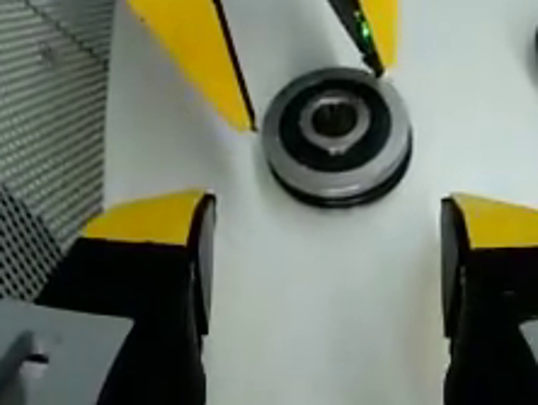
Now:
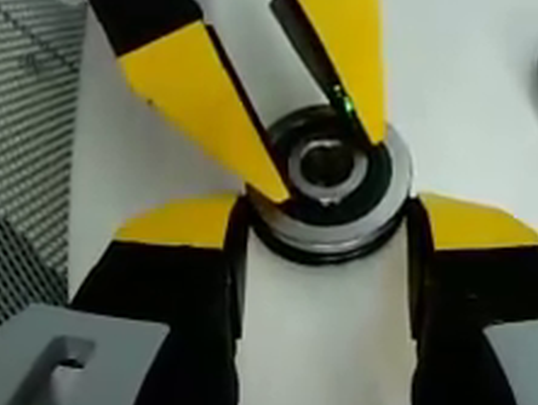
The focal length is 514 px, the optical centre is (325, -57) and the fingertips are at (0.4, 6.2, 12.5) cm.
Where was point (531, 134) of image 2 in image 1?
[526, 99]
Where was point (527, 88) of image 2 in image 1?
[523, 58]
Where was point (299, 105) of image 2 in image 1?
[315, 65]
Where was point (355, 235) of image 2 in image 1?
[358, 180]
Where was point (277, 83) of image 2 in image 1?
[291, 36]
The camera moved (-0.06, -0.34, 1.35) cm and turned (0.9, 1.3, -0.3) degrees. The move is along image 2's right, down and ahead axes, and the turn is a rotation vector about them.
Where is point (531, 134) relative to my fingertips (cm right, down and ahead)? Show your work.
Same point in image 1: (526, 99)
Lens distortion: too large to triangulate
Depth by eye ≈ 13.9 cm
Right of the camera ≈ 6.2 cm
Down from the camera ≈ 5.8 cm
Offset = (right, down, depth) - fingertips = (6.2, 5.8, 13.9) - (0.4, 6.2, 12.5) = (5.8, -0.4, 1.4) cm
Between the fingers? no
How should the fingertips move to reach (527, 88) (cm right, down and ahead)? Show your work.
Same point in image 1: (523, 58)
Lens distortion: too large to triangulate
Depth by eye ≈ 15.3 cm
Right of the camera ≈ 6.5 cm
Down from the camera ≈ 4.7 cm
Offset = (right, down, depth) - fingertips = (6.5, 4.7, 15.3) - (0.4, 6.2, 12.5) = (6.1, -1.5, 2.8) cm
Between the fingers? no
